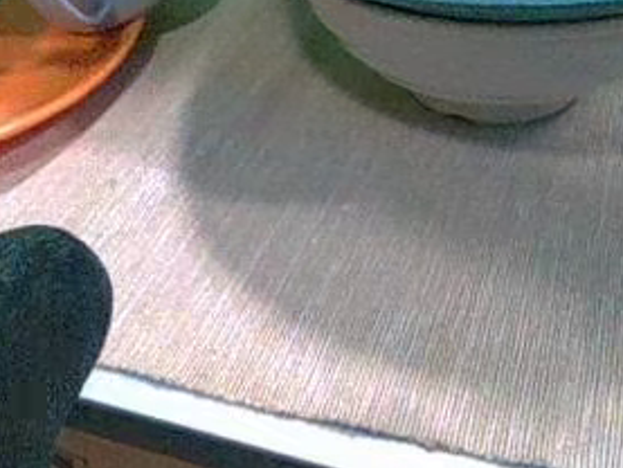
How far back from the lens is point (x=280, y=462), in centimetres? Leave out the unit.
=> 22.0
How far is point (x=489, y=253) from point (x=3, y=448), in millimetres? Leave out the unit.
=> 205
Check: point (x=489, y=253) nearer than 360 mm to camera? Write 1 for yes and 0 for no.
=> 1
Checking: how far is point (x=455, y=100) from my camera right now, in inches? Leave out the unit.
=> 10.9
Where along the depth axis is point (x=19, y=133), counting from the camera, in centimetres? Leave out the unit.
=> 32.7
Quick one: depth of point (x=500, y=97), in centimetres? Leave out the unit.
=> 27.1
